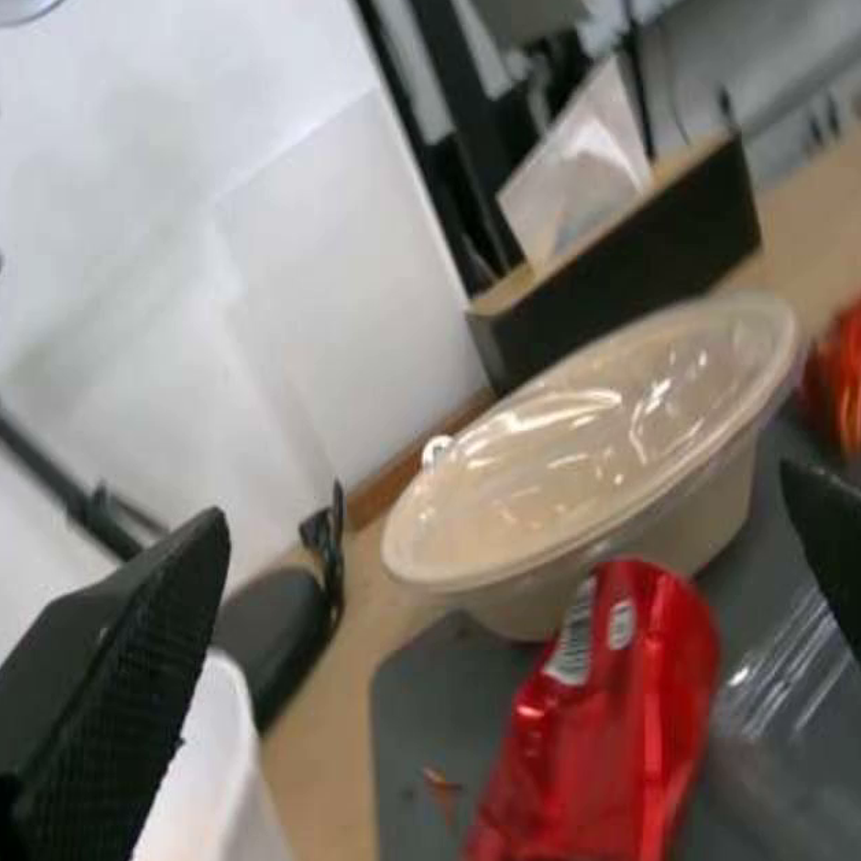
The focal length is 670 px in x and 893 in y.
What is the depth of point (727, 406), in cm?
30.1
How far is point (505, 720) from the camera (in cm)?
32.0
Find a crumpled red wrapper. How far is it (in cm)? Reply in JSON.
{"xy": [595, 756], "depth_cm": 22.2}
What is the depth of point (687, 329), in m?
0.348
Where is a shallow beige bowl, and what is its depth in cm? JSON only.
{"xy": [595, 455], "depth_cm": 36.3}
